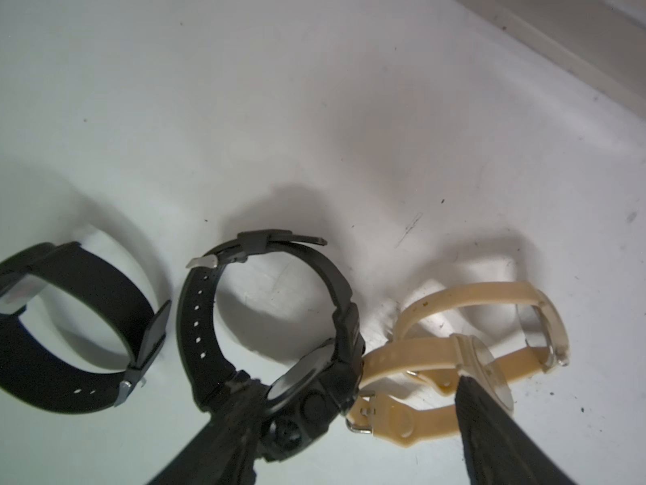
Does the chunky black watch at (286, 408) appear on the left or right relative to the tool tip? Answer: left
